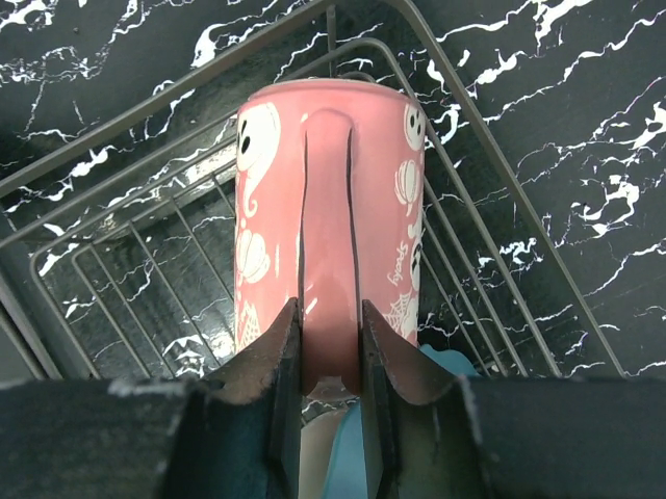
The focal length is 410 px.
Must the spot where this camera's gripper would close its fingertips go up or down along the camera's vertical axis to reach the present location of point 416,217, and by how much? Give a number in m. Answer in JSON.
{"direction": "up", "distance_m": 0.033}

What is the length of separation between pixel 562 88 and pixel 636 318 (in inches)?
6.54

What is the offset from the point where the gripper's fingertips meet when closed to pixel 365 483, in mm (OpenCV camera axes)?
(13, 71, 10)

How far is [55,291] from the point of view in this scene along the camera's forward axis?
0.29 m

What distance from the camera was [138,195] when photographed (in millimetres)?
277

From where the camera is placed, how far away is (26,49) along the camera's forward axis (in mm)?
268

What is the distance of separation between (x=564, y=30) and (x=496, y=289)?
0.17 m

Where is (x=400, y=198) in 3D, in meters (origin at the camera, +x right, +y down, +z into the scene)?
(0.021, -0.019, 0.139)

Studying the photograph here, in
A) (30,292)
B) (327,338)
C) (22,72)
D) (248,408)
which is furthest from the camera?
(30,292)

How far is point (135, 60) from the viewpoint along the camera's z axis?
0.27 metres

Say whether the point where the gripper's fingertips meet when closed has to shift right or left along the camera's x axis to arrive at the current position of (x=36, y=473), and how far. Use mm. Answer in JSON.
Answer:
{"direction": "left", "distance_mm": 20}

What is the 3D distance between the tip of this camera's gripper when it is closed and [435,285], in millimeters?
149

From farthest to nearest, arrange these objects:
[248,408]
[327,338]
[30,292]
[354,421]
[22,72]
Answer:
[30,292], [22,72], [354,421], [327,338], [248,408]

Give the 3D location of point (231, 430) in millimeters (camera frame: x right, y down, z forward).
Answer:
(-13, 21, 48)

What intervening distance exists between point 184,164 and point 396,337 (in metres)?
0.22

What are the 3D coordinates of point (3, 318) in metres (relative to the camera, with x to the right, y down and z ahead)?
(-0.240, 0.047, 0.290)

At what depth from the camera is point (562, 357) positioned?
0.935ft

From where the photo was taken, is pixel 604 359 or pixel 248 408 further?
pixel 604 359

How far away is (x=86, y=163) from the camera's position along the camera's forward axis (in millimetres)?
276

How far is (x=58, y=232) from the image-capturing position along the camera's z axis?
0.28 m

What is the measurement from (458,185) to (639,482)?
9.17 inches

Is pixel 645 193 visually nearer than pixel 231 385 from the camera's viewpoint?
No

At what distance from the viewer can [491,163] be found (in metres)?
0.27

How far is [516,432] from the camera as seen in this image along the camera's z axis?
0.104ft

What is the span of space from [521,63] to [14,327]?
39.8 centimetres

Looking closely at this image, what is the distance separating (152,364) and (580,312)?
304mm
